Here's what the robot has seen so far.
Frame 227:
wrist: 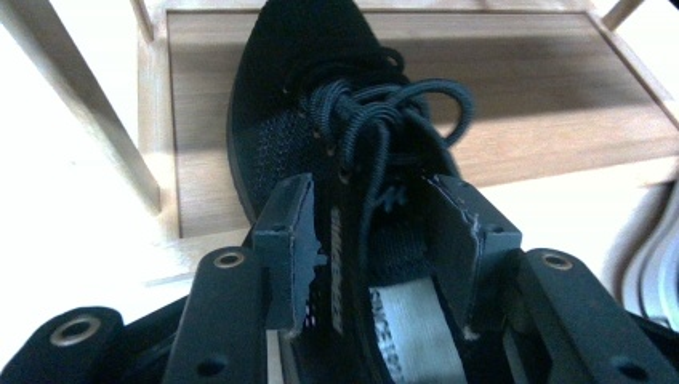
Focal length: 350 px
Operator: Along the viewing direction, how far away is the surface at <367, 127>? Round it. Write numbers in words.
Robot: Eleven centimetres
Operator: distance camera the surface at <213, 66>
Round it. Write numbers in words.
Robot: Twenty-five centimetres
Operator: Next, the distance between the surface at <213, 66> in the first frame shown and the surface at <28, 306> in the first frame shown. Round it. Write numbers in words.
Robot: Eighteen centimetres
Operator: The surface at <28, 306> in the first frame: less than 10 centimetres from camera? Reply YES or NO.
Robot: NO
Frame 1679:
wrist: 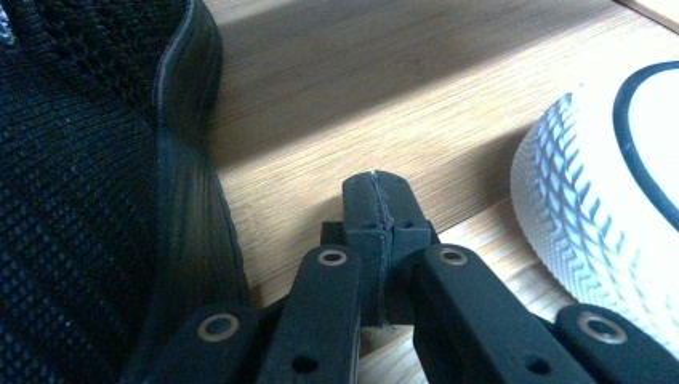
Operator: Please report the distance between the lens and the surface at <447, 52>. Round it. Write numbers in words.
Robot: Sixteen centimetres
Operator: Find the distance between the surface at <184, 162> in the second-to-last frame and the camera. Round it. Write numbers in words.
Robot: Twenty-one centimetres
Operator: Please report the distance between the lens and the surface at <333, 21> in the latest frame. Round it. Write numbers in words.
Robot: Eighteen centimetres
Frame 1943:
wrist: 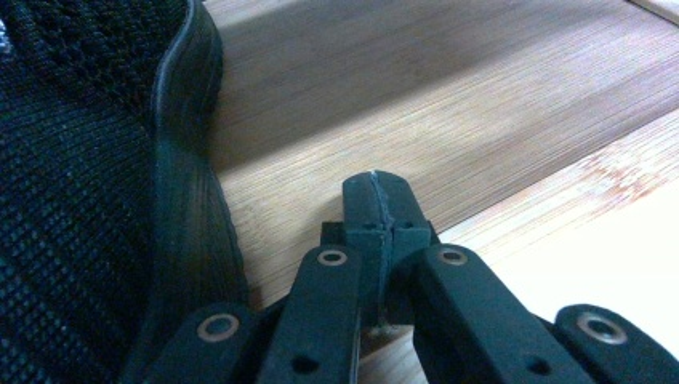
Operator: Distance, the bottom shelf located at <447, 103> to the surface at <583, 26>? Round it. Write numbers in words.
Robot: Eight centimetres
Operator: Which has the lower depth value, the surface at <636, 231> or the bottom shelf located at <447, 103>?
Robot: The surface at <636, 231>
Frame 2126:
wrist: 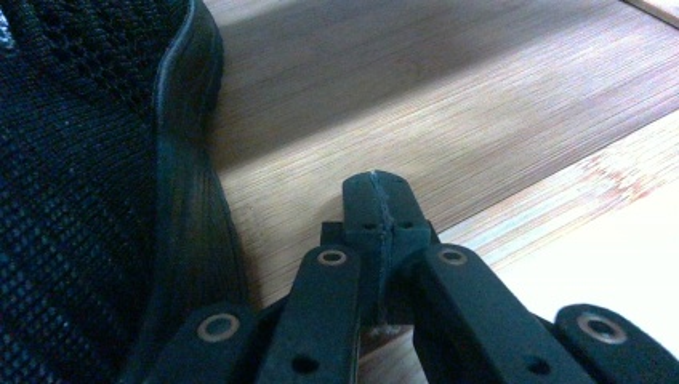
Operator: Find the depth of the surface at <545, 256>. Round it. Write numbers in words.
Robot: Ten centimetres
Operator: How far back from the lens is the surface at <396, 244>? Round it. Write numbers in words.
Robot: Eight centimetres
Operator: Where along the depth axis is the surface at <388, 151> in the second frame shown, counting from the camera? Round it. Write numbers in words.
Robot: Thirteen centimetres
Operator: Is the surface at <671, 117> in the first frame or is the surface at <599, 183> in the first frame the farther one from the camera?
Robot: The surface at <671, 117> in the first frame
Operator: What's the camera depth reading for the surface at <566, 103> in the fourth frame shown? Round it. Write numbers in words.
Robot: Thirteen centimetres
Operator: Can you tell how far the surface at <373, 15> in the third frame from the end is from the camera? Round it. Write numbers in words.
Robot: Eighteen centimetres
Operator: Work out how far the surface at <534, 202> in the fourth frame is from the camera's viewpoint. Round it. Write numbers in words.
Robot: Eleven centimetres
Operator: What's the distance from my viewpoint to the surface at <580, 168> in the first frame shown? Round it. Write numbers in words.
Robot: Twenty-seven centimetres
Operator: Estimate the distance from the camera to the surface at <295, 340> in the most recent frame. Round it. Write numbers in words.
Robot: Five centimetres
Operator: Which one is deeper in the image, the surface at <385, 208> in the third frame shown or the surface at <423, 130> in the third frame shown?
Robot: The surface at <423, 130> in the third frame shown
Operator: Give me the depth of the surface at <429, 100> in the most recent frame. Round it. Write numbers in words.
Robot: Fourteen centimetres
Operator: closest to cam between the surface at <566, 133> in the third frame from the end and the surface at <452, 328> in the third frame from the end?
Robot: The surface at <452, 328> in the third frame from the end
